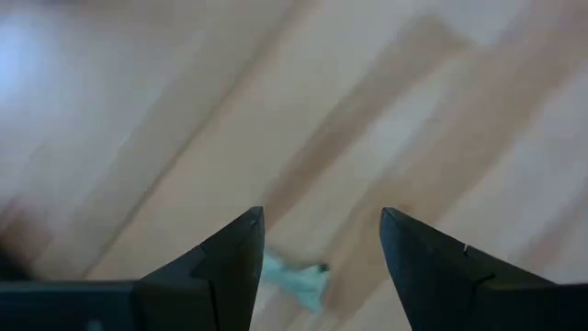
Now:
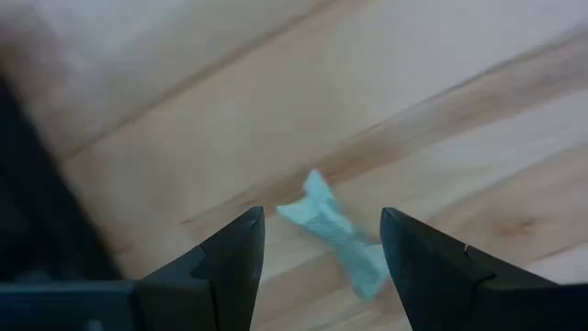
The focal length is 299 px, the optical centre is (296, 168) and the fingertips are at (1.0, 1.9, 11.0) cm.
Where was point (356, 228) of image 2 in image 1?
[285, 262]
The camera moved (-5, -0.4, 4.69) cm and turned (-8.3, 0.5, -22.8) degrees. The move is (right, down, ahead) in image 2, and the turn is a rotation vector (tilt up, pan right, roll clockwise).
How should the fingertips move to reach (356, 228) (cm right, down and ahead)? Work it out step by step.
In image 1: (285, 262)
Lens distortion: small
With the camera's turn undone = (285, 262) rotated by (8.3, -0.5, 22.8) degrees = (257, 206)
Disparity in x = 257 - 356 = -99 px
Pixels from centre = 257 - 296 = -39 px
Depth = (focal length * move right - pixels from centre * move ahead) / disparity = (299 * (-5) - (-39) * 4.69) / (-99) = (-1495 - (-182.91)) / (-99) = -1312.09 / (-99) = 13.3 cm
Right of the camera = (x - centre x) * depth / focal length = (356 - 296) * 13.3 / 299 = 2.7 cm
Down from the camera = (y - centre y) * depth / focal length = (228 - 168) * 13.3 / 299 = 2.7 cm
From the fingertips = (right, down, depth) - fingertips = (2.7, 2.7, 13.3) - (1.0, 1.9, 11.0) = (1.7, 0.8, 2.3) cm
Between the fingers? no
